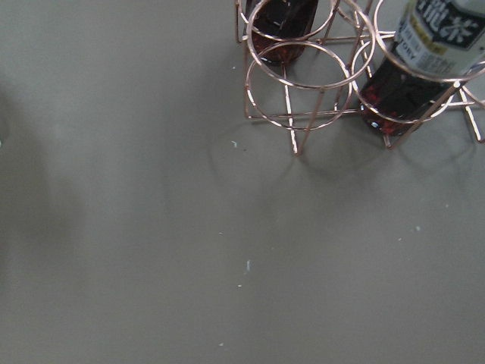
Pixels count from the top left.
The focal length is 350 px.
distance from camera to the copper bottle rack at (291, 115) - 346mm.
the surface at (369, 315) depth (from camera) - 291mm.
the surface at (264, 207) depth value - 320mm.
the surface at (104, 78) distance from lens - 363mm.
